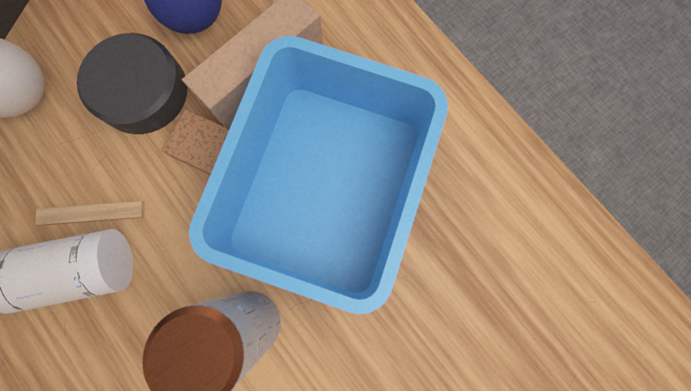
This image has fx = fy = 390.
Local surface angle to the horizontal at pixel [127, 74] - 0 degrees
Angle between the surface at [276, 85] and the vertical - 0 degrees
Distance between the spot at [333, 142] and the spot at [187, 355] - 21.2 centimeters
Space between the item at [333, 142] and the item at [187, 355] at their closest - 1.7 centimeters
